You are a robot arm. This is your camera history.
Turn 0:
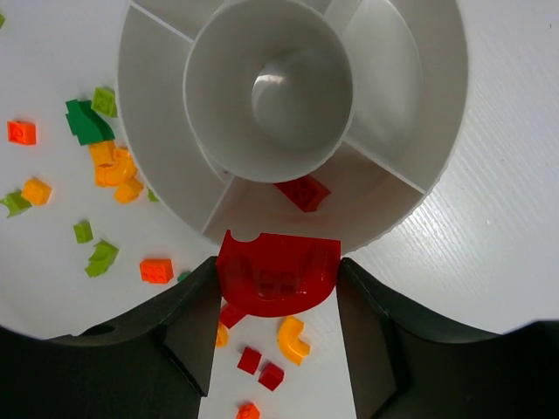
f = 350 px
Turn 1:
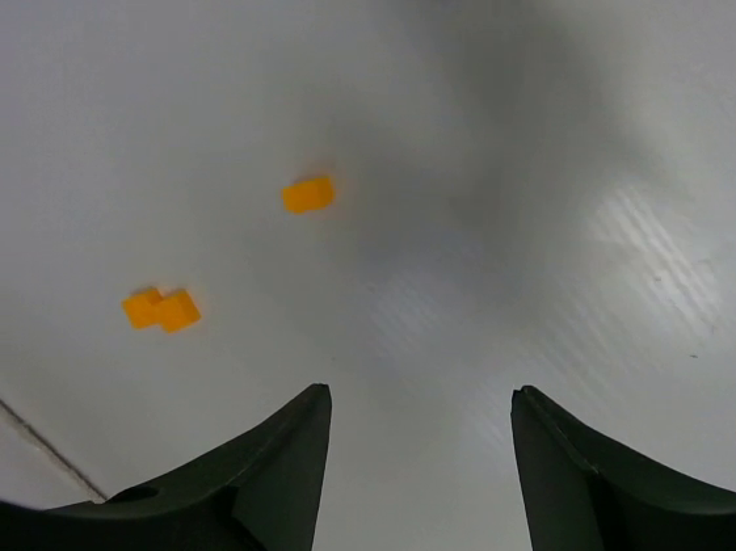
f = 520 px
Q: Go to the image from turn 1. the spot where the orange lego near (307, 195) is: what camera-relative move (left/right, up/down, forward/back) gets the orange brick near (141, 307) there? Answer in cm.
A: 9.4 centimetres to the right, 4.4 centimetres up and 4.6 centimetres back.
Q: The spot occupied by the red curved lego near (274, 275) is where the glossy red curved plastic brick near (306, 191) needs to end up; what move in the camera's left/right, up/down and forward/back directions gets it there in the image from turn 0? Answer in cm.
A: 1.6 centimetres to the left, 3.7 centimetres down and 6.7 centimetres back.
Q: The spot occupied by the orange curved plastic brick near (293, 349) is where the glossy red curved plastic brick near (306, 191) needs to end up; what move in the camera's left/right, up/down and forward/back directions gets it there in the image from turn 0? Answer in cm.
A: 0.5 centimetres to the left, 12.4 centimetres down and 7.7 centimetres forward.
